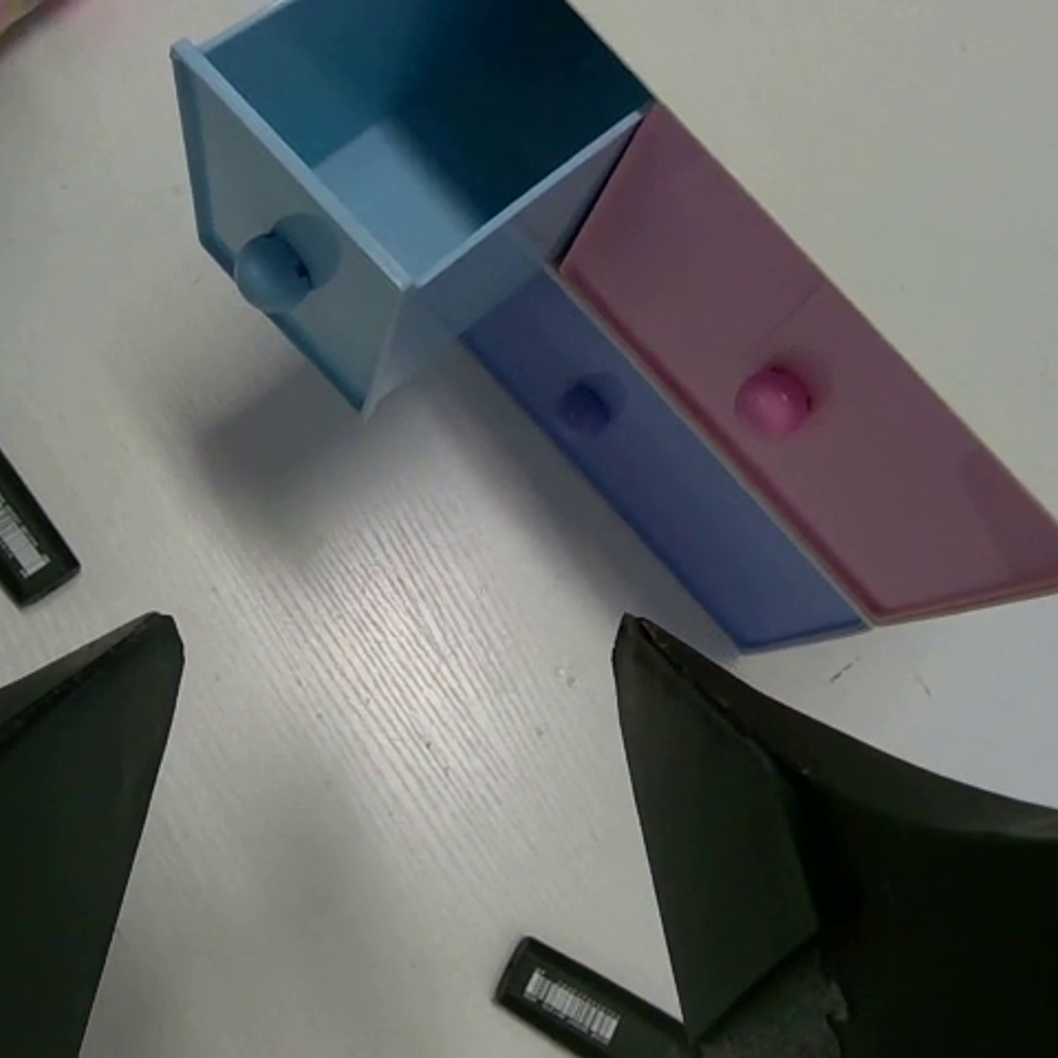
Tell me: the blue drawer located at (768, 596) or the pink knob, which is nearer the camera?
The pink knob.
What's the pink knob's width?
Approximately 1.8 centimetres.
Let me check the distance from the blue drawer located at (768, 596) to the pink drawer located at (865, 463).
Approximately 8.6 centimetres.
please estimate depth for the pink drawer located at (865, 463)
Approximately 22.5 centimetres.
